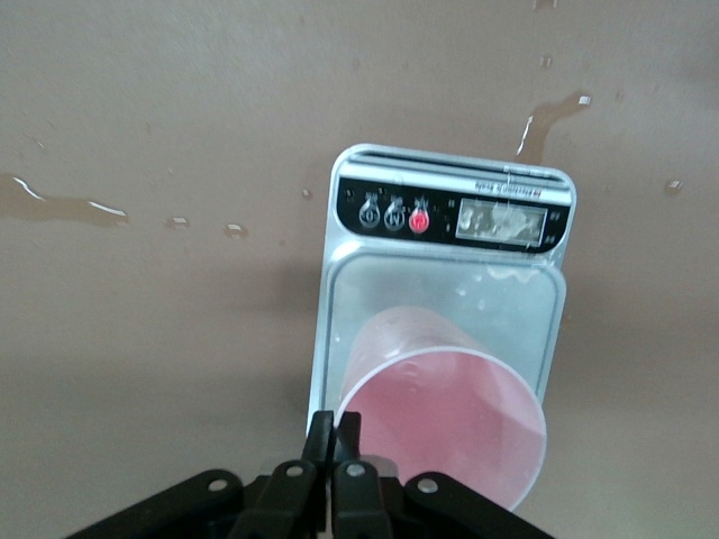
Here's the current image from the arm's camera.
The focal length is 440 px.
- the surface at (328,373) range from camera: 10.5 inches
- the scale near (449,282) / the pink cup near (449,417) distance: 3.1 inches
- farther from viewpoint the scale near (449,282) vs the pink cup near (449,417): the scale
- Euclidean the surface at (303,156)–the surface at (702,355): 12.8 inches
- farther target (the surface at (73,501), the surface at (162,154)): the surface at (73,501)
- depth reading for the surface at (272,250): 10.6 inches
